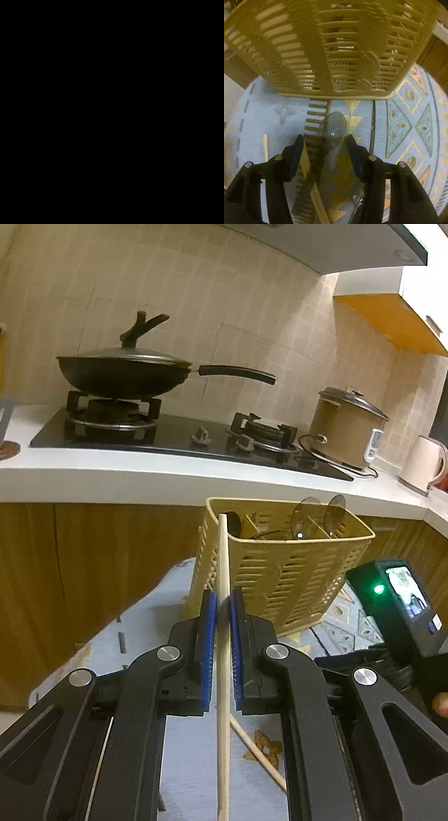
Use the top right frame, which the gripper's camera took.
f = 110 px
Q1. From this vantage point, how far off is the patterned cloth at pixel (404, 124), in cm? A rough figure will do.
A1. Estimated at 13 cm.

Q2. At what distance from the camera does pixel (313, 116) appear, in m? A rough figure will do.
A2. About 0.14 m.

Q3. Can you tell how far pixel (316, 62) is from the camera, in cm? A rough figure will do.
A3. Its depth is about 8 cm.

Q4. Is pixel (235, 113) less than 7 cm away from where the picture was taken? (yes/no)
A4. no

